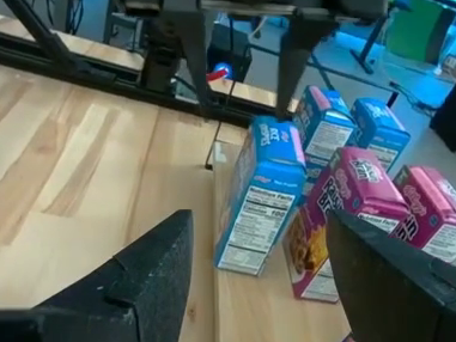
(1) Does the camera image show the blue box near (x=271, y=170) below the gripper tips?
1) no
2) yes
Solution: 1
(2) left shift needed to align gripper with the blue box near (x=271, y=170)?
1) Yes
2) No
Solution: 2
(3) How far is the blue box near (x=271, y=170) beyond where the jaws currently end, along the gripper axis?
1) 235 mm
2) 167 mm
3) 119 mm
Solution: 2
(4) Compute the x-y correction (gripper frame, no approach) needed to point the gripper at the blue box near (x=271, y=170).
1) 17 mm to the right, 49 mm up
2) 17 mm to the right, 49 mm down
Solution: 2
